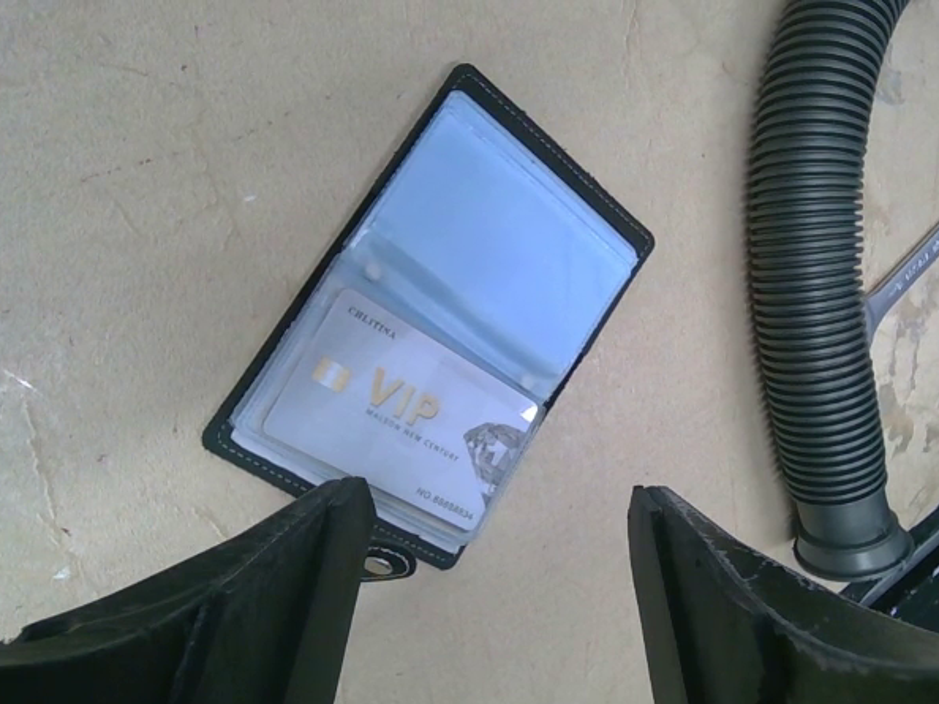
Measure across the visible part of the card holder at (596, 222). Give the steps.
Physical size ≈ 10.2 cm
Opposite edges: (327, 249), (552, 404)
Size in pixels = √((552 - 327)² + (404 - 249)²) = 273 px
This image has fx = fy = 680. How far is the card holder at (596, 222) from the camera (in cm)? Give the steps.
Depth = focal length · physical size / size in pixels = 680 · 10.2 / 273 = 25.4 cm
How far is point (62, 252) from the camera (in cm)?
19.8
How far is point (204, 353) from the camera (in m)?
0.219
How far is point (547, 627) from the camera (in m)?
0.295
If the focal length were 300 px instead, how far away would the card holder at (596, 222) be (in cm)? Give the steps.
Depth = focal length · physical size / size in pixels = 300 · 10.2 / 273 = 11.2 cm
